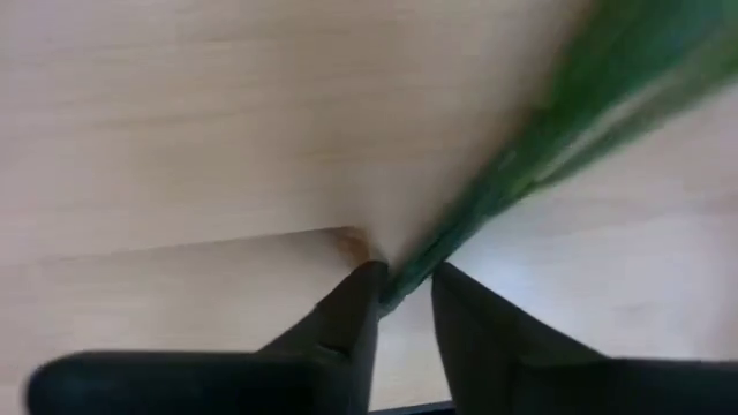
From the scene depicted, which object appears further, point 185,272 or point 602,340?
point 602,340

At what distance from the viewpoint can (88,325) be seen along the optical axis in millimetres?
99

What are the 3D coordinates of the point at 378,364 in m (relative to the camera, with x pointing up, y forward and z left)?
(-0.051, 0.121, -0.003)

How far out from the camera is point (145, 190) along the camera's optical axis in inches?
3.15

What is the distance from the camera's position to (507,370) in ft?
0.199

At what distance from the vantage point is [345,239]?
3.58 inches

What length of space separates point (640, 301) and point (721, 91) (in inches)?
2.61

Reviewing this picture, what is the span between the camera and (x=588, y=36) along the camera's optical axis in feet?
0.235

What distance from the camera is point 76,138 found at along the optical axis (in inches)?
2.86

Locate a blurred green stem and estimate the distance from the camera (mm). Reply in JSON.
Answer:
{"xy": [542, 151], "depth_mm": 84}

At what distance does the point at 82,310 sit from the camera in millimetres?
96

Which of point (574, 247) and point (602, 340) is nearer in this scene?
point (574, 247)

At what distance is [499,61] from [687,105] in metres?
0.048

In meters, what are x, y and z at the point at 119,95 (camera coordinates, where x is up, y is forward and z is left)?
(0.022, 0.069, 0.047)

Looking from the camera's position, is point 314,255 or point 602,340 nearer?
point 314,255

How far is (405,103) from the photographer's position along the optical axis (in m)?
0.074

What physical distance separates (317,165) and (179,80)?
0.030m
